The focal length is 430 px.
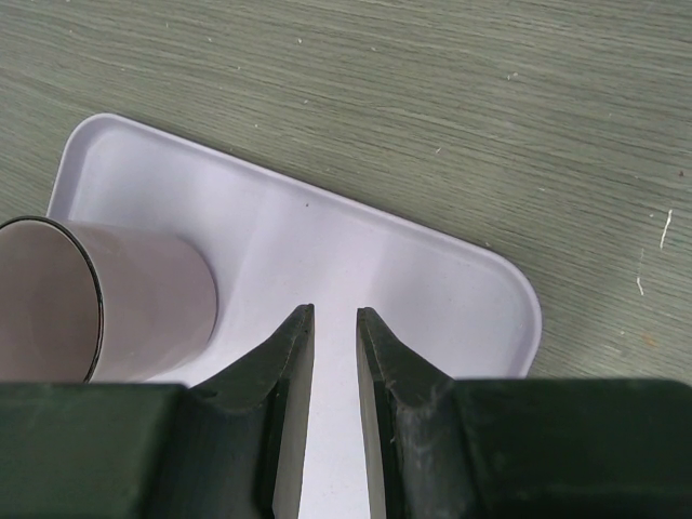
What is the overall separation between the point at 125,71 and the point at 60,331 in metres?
0.172

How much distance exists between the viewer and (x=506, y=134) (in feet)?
0.664

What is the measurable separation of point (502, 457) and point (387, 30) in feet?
0.770

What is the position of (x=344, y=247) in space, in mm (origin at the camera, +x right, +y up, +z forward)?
(2, 9, 227)

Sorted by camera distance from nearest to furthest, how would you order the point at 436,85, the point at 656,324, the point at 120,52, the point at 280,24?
the point at 656,324 < the point at 436,85 < the point at 280,24 < the point at 120,52

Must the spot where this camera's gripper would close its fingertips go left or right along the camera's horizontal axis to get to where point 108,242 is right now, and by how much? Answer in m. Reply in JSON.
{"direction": "left", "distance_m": 0.102}

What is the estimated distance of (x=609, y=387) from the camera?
0.034 m

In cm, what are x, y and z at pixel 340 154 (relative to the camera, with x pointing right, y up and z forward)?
(0.0, 6.0, 23.0)

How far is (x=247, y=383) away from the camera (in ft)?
0.264

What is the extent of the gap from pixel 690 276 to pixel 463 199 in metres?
0.100

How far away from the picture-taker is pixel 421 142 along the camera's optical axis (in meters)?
0.216

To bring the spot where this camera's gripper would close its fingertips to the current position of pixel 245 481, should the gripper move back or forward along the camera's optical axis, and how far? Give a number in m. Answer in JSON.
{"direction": "back", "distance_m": 0.090}

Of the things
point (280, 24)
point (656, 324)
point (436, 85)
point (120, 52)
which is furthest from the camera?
point (120, 52)

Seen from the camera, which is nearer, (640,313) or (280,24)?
(640,313)

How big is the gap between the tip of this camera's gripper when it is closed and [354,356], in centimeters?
8.3

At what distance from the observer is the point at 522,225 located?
0.656ft

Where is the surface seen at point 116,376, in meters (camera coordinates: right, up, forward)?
(-0.099, -0.050, 0.187)

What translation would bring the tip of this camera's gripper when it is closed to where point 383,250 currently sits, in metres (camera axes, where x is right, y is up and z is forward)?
(0.024, 0.025, 0.071)

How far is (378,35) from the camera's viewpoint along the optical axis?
0.731ft

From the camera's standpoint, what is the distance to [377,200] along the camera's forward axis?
22.3cm

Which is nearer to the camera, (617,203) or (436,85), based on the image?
(617,203)

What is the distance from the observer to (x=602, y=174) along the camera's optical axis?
0.189 metres

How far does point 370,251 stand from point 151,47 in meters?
0.198

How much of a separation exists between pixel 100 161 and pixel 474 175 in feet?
0.789

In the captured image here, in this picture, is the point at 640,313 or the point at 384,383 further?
the point at 640,313

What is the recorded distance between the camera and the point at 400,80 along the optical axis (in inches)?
8.62

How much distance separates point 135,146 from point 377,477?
264mm
